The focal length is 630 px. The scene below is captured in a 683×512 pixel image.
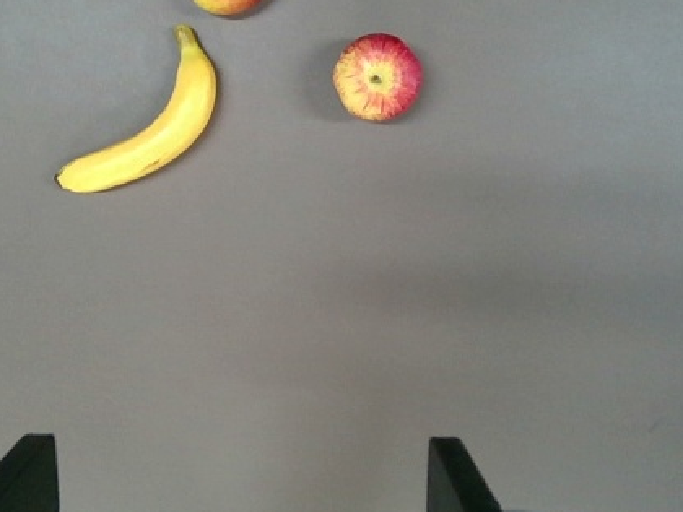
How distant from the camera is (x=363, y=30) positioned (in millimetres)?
576

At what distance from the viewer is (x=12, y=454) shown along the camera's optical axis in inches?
5.23

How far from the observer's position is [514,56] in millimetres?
587

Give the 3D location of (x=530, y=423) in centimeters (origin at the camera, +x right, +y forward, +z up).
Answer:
(19.4, 67.7, -17.2)

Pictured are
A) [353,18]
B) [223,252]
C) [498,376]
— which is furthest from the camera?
[498,376]

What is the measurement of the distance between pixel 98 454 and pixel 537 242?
511 millimetres

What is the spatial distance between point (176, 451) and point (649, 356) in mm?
498

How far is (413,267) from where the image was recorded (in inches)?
24.91

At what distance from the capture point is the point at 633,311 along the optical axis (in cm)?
65.1

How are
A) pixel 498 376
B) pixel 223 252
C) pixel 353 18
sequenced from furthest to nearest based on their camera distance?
pixel 498 376
pixel 223 252
pixel 353 18

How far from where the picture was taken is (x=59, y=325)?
635 millimetres

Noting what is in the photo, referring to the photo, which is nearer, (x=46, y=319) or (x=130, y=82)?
(x=130, y=82)

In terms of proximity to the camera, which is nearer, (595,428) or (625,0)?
(625,0)

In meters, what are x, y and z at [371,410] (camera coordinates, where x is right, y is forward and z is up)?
(0.030, 0.668, -0.160)

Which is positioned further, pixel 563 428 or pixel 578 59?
pixel 563 428

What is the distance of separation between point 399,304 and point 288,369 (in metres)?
0.132

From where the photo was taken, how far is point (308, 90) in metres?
0.587

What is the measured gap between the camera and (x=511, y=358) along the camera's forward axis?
65.9cm

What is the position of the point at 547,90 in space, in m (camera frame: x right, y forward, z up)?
(0.189, 0.595, 0.154)

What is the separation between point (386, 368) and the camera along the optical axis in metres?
0.657

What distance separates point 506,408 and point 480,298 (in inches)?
4.85

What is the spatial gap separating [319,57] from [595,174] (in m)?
0.284

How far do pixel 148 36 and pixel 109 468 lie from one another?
0.459 meters
